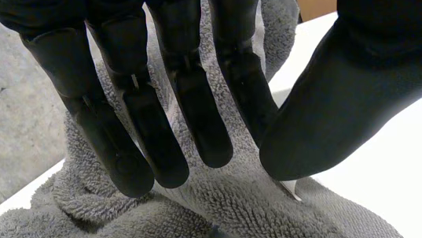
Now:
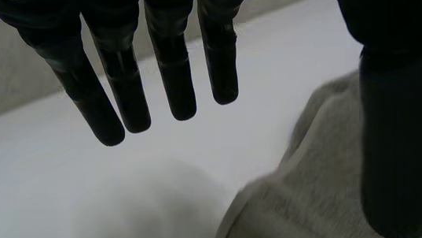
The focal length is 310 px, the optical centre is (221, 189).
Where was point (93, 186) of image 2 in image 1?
out of view
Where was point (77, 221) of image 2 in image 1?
out of view
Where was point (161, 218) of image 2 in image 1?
out of view
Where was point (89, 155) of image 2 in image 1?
out of view
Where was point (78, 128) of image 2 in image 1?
out of view
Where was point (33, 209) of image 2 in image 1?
out of view
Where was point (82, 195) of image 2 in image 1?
out of view
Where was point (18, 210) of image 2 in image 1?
out of view
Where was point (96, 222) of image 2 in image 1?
out of view
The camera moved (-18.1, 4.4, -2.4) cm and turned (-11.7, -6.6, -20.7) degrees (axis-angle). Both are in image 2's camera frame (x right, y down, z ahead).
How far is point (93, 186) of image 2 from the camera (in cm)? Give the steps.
Match in image 1: out of view, so can't triangulate
Depth ≈ 34.3 cm
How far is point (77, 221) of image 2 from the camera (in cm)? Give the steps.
Match in image 1: out of view, so can't triangulate
Depth ≈ 30.9 cm
